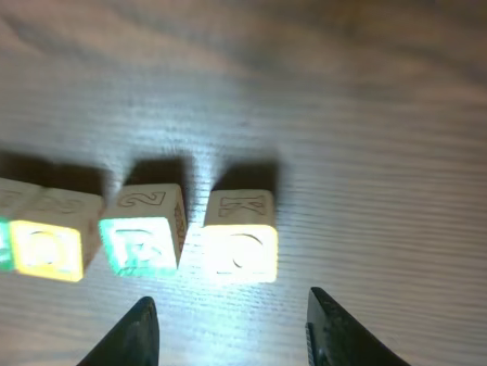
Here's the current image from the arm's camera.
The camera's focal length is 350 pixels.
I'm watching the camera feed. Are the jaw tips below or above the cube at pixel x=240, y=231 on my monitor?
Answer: In the picture, the jaw tips are below the cube at pixel x=240, y=231.
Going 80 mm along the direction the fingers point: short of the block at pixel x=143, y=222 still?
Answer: No
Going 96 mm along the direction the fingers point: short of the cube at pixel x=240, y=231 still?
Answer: No
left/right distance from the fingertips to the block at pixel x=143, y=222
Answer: That's 3.3 cm left.
